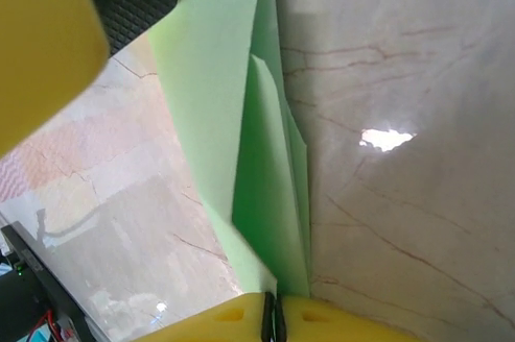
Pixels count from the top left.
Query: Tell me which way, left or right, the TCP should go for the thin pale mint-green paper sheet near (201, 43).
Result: left
